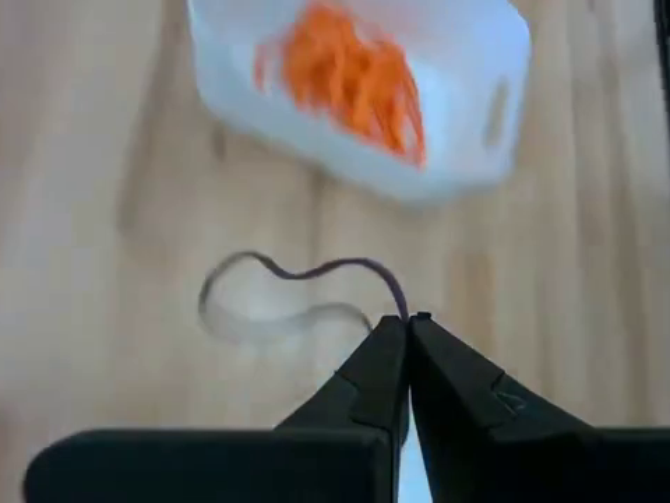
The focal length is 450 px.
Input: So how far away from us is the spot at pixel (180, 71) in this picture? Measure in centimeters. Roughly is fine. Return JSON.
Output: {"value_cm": 30}
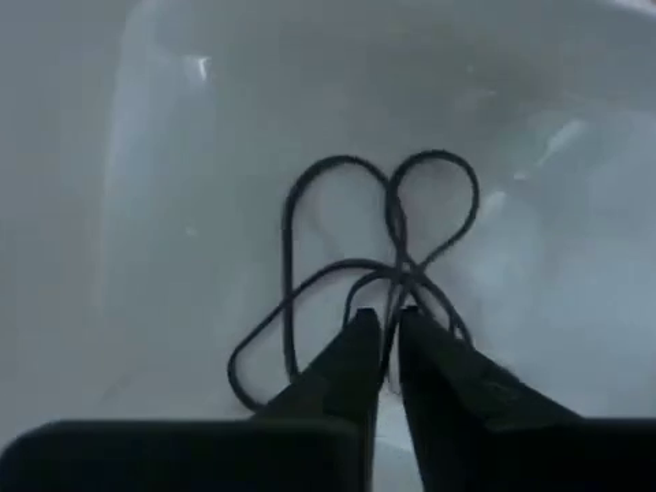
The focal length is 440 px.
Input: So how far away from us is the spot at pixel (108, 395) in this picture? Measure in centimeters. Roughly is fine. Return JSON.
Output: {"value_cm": 15}
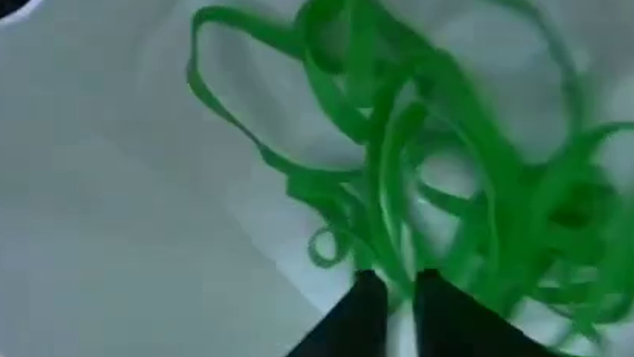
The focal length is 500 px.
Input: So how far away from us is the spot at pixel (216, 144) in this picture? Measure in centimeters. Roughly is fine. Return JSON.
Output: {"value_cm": 16}
